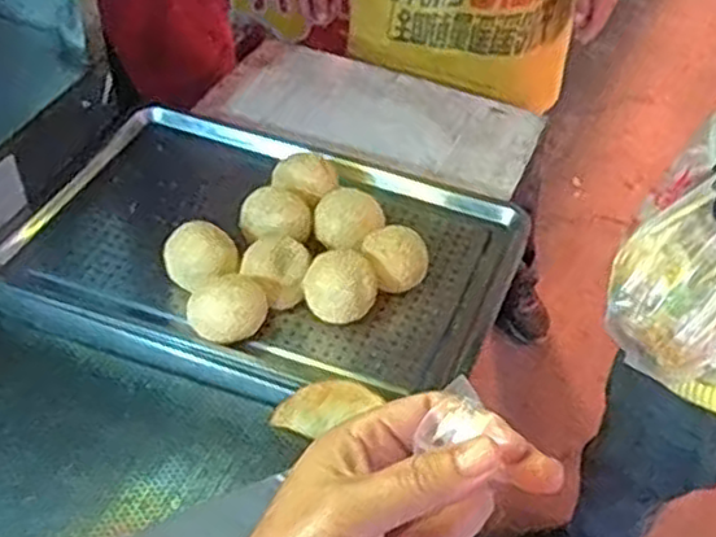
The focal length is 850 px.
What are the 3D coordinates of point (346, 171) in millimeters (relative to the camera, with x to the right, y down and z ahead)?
(-15, -134, 1214)

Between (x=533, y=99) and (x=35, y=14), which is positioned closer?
(x=35, y=14)

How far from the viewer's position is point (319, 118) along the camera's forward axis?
1.48 metres

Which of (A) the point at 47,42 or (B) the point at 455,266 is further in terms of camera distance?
(A) the point at 47,42

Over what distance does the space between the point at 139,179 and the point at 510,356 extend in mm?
1276

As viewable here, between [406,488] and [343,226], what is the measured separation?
821mm

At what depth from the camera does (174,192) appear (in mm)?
1179

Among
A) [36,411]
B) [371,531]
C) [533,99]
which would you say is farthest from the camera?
[533,99]

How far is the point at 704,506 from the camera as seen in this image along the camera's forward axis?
1.71 meters

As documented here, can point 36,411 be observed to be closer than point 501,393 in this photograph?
Yes

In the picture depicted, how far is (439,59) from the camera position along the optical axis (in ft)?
5.47

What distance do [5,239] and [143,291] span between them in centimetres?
19.5

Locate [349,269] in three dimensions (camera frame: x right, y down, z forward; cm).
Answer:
(-0.9, 0.2, 100.1)

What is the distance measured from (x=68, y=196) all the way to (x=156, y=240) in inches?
6.95

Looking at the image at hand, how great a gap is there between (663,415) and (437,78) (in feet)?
2.91

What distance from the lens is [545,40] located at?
163.9cm

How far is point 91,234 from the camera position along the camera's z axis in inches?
44.80

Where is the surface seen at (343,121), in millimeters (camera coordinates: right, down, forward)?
(-24, -248, 1481)

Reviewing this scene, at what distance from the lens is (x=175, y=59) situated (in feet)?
5.25

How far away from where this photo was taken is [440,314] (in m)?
1.05

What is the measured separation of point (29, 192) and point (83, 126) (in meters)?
0.13

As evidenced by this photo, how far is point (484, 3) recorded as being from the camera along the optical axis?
1.56 meters

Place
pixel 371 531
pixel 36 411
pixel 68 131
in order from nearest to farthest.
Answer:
pixel 371 531 < pixel 36 411 < pixel 68 131
